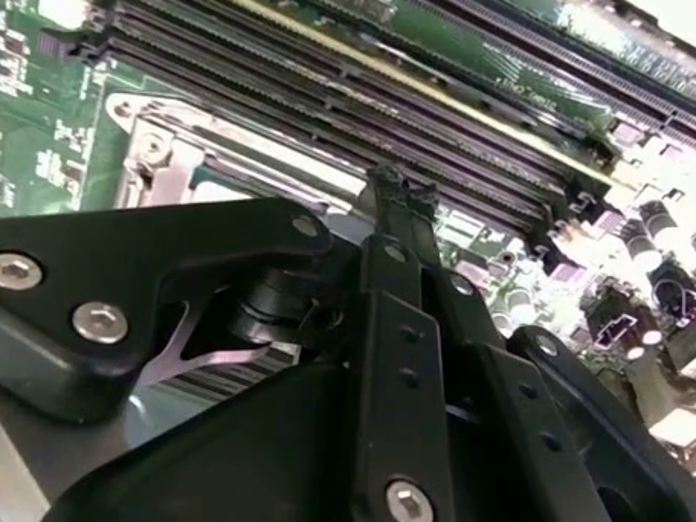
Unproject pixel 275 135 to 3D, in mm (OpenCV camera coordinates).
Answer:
(-21, -36, 174)

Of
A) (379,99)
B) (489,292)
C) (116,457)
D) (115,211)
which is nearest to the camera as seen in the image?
(116,457)

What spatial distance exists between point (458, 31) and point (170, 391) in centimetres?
17.5

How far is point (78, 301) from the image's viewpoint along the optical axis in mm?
72

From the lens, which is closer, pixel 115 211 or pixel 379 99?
pixel 115 211

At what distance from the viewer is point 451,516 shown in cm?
6.4

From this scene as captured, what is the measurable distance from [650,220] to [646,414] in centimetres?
6.7

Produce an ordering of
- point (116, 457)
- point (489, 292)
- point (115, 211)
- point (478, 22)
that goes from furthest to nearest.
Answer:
point (489, 292)
point (478, 22)
point (115, 211)
point (116, 457)

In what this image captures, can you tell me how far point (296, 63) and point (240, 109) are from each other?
0.02m

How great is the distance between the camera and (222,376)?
235 mm

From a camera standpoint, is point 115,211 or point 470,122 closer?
point 115,211

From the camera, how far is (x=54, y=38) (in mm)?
144

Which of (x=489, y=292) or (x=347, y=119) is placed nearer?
(x=347, y=119)

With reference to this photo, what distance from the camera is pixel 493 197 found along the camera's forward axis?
0.593 ft

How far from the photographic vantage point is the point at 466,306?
0.383ft

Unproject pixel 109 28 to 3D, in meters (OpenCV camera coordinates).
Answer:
(-0.062, -0.061, 0.156)

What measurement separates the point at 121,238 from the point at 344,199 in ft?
0.34

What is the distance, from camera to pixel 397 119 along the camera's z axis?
0.17 m

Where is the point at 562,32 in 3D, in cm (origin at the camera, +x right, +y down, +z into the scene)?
(5.3, -5.7, 14.9)

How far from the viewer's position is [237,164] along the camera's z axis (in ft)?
0.58

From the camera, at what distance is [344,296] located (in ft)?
0.36

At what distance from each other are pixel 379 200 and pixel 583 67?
59mm

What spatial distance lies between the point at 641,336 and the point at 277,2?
15.1 cm
